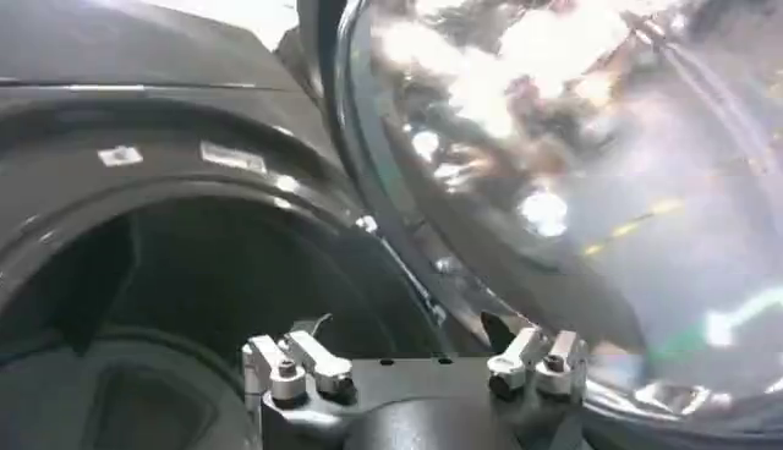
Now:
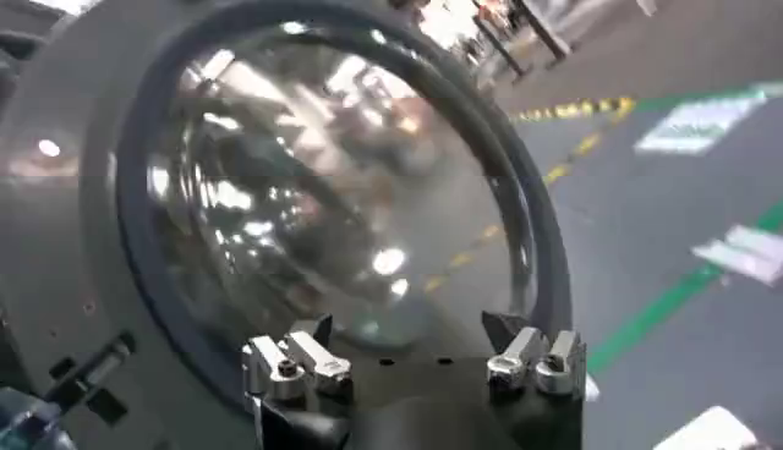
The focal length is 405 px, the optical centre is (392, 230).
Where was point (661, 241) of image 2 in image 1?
out of view
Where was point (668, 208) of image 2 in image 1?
out of view
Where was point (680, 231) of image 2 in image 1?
out of view
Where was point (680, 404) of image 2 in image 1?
out of view
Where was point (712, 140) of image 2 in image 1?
out of view
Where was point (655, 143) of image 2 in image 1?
out of view
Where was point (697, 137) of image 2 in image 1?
out of view
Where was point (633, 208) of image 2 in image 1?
out of view
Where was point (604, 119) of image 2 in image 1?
out of view
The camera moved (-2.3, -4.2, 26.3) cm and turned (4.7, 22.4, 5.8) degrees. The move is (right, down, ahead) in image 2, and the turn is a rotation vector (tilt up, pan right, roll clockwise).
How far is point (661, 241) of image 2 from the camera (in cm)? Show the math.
Match in image 1: out of view, so can't triangulate
Depth by eye ≈ 89.7 cm
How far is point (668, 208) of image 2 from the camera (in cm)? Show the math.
Match in image 1: out of view, so can't triangulate
Depth by eye ≈ 96.4 cm
